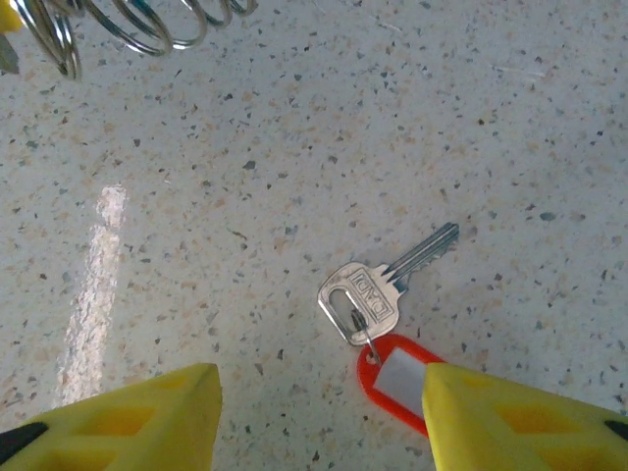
<question>Along the camera's axes (x right, y up, z forward), how many inches is the small silver key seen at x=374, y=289 from the gripper's fingertips in x, in y, and in z? Make each value positive if it lies on that axis's positive side of the fingertips.</question>
<answer>(0.7, 0.7, 1.2)</answer>
<question>Determine the vector, in inches, from the camera's origin to the red key tag, with components along x right, y up, z forward.</question>
<answer>(0.9, -1.7, 4.6)</answer>
